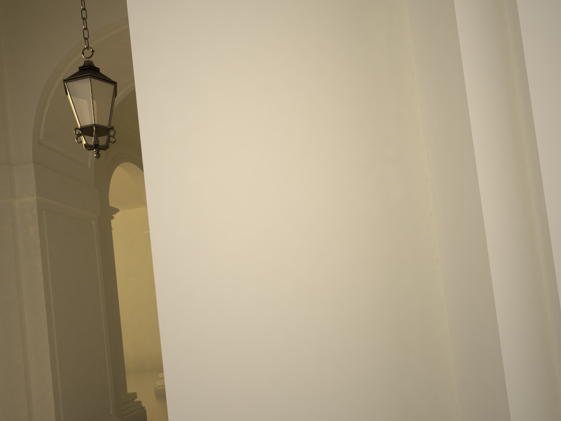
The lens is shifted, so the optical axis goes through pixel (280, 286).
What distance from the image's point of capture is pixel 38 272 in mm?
6088

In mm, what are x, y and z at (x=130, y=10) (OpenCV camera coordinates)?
(-311, -575, 996)

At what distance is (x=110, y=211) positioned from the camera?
9.68m

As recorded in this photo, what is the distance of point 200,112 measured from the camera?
3.15ft

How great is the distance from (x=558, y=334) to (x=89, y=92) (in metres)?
4.45

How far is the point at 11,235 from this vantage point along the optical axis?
6064mm

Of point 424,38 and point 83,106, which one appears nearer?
point 424,38

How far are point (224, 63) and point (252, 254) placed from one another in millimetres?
385

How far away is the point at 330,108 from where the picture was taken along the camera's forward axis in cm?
91

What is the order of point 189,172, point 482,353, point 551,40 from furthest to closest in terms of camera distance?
1. point 189,172
2. point 482,353
3. point 551,40

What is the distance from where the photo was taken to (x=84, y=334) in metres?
6.80

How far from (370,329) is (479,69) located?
486mm

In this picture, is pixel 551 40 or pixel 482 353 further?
pixel 482 353

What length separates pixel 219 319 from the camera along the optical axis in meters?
0.94

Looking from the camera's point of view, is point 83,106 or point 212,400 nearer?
point 212,400

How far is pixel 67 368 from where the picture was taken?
634 centimetres

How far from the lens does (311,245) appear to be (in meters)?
0.91

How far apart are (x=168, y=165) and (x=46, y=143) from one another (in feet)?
21.2

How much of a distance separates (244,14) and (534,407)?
2.86 feet

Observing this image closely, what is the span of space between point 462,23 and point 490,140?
132 millimetres

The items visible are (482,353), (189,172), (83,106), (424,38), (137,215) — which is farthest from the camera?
(137,215)

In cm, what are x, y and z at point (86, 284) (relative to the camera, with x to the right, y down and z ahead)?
(-283, -4, 700)

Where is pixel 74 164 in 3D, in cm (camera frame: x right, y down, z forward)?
(-302, -180, 703)
